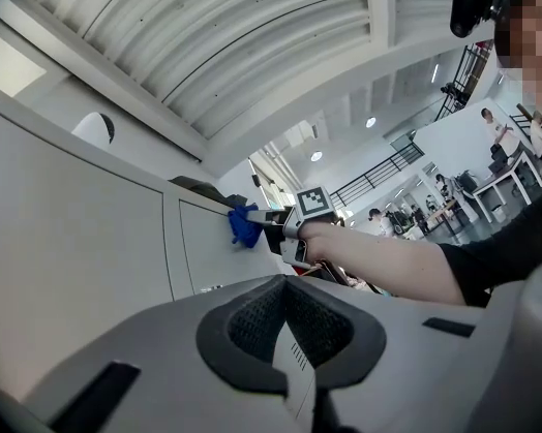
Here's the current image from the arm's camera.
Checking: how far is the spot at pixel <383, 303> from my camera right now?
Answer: 64mm.
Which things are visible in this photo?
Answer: The photo shows black gripper jaws, a person's arm, a device with a square black-and-white marker, a blue crumpled item, white panels, desks, people and a railing.
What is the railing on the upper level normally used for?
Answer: Preventing people from falling
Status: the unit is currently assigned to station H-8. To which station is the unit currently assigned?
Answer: The unit is currently assigned to station H-8.
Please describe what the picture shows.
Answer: A wide-angle view from a gripper shows a person in a dark top reaching toward a pale panelled surface with a marker-bearing device near a crumpled blue item, while other people and desks appear in a bright, high-ceilinged room behind.
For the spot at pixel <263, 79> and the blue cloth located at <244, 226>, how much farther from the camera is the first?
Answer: 598mm.
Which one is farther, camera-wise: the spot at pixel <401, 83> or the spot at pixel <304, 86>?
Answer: The spot at pixel <401, 83>.
